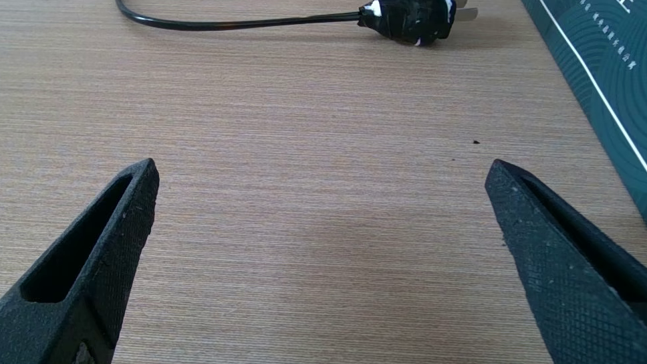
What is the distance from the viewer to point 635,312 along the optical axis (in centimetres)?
7.3

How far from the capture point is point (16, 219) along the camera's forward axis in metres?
0.143

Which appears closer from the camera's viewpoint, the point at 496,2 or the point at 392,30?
the point at 392,30

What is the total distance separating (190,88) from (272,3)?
0.295 ft

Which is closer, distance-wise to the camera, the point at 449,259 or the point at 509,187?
the point at 509,187

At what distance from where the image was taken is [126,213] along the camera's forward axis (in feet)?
0.293

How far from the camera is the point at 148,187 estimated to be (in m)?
0.104

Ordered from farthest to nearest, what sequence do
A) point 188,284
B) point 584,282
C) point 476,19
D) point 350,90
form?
point 476,19 > point 350,90 > point 188,284 > point 584,282

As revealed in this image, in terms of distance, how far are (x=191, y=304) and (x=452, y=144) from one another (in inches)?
4.67

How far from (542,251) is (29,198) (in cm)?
16.4

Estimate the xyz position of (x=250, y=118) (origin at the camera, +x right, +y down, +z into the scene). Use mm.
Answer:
(-32, -27, 185)

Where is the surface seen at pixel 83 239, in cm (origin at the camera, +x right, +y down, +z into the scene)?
(-4.8, 1.1, 8.3)

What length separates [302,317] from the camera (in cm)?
12.8

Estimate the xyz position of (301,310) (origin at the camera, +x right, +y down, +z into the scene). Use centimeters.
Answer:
(-0.7, 3.8, 13.0)

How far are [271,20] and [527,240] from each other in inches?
6.83

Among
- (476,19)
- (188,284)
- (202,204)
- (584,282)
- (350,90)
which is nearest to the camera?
(584,282)

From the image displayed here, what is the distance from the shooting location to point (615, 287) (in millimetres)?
83

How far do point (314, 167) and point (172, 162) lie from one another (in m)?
0.056

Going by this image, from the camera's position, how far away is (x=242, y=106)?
0.626ft

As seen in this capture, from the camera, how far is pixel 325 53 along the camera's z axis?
221 mm

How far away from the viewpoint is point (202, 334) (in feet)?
0.402

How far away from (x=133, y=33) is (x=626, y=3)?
0.742 ft

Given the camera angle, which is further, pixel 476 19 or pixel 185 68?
pixel 476 19
